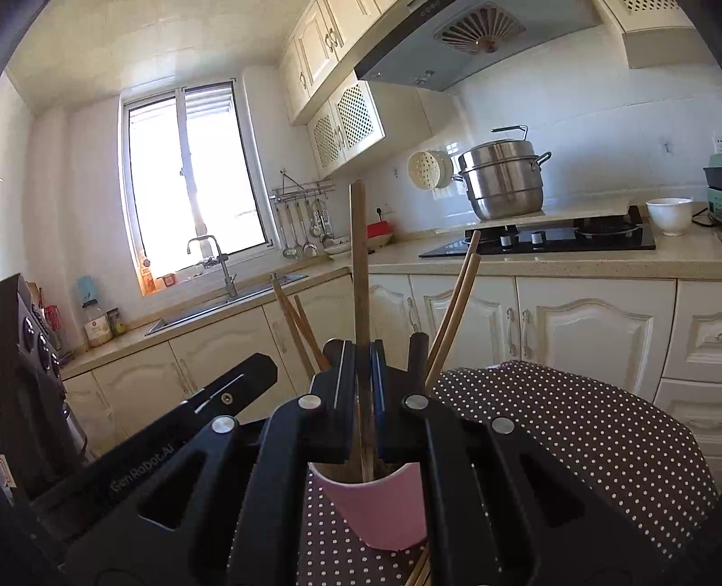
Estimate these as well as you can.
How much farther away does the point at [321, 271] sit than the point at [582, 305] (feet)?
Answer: Around 2.8 feet
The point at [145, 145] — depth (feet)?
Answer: Around 4.1 feet
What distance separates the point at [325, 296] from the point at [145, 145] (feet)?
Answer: Around 5.2 feet
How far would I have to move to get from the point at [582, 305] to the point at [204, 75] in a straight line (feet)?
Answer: Around 7.8 feet
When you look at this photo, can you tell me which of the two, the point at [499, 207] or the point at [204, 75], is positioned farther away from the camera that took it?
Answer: The point at [204, 75]
